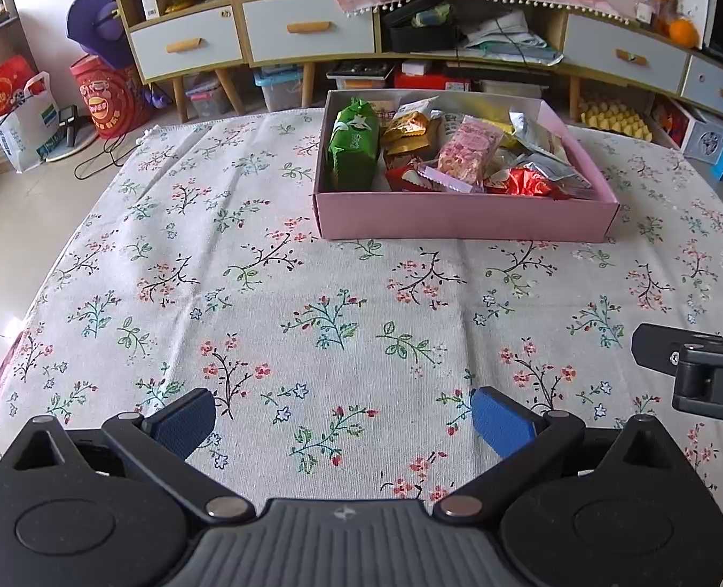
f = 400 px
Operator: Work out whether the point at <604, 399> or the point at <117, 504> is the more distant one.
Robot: The point at <604, 399>
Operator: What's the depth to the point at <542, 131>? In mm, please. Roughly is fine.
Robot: ~331 millimeters
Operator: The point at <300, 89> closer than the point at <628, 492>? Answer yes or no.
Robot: No
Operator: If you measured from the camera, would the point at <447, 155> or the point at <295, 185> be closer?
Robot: The point at <447, 155>
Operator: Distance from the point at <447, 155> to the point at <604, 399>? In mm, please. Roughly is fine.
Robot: ~210 millimeters
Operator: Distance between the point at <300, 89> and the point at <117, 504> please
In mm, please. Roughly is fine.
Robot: ~1265 millimeters
